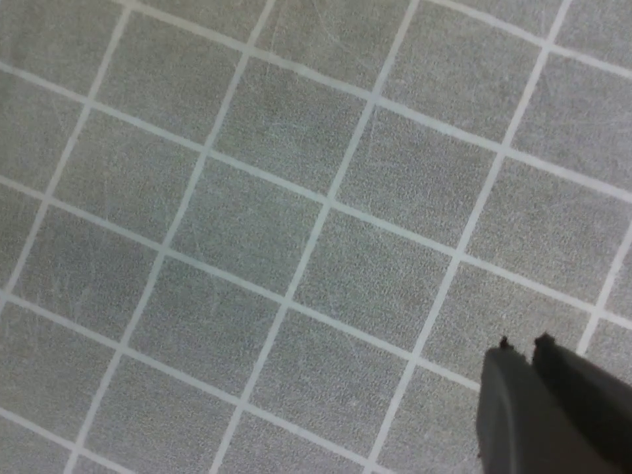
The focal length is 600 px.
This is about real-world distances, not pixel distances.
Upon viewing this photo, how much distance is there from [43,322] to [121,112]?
0.083 m

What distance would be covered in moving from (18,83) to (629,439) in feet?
0.743

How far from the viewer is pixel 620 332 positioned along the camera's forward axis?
0.203m

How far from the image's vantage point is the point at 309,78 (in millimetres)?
217

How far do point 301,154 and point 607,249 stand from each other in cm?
10.9

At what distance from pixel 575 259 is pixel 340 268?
0.079 m

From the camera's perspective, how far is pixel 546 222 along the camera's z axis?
0.684ft

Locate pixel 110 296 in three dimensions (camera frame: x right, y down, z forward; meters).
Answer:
(-0.075, 0.022, 0.215)

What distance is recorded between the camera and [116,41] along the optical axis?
223mm

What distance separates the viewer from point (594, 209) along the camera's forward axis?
0.208 meters

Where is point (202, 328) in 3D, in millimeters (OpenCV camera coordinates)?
(-41, 33, 212)

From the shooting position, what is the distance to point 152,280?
215 mm

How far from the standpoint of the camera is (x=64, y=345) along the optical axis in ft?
0.704

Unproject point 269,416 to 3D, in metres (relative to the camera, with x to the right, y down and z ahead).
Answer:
(-0.016, 0.063, 0.208)

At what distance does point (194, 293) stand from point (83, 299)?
0.136 feet

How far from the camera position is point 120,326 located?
214mm

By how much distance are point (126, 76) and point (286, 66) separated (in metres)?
0.060

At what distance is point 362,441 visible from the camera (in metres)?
0.206
